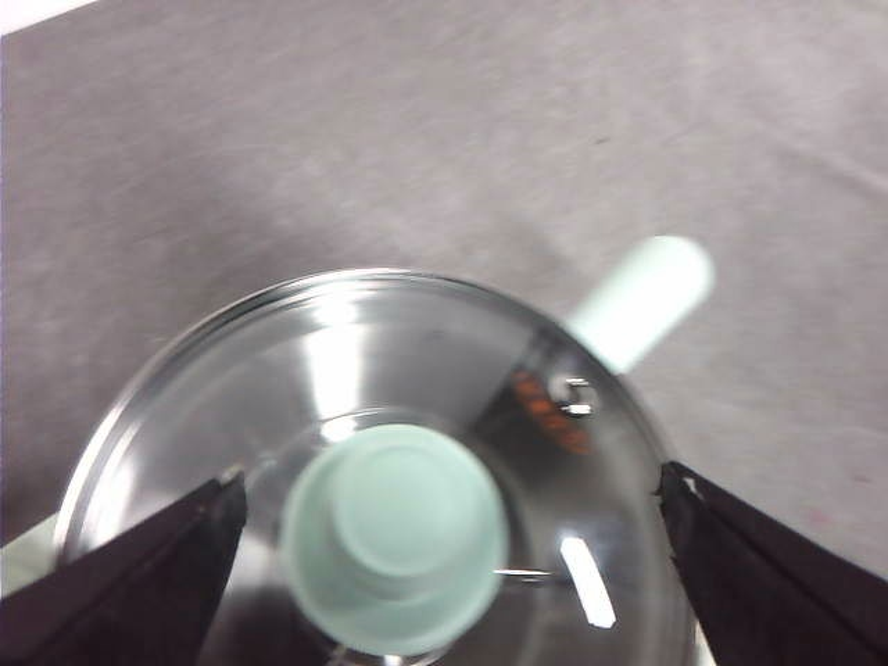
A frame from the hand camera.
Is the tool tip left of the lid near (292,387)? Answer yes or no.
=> No.
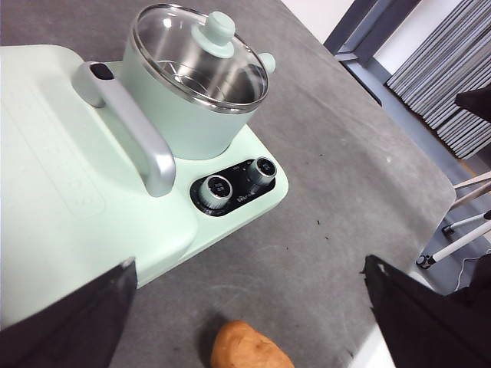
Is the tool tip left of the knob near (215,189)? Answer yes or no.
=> No.
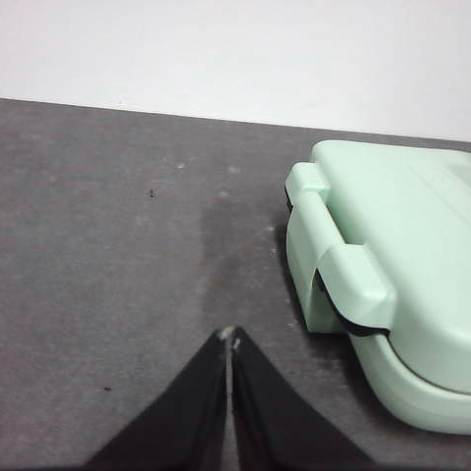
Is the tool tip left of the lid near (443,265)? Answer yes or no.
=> Yes.
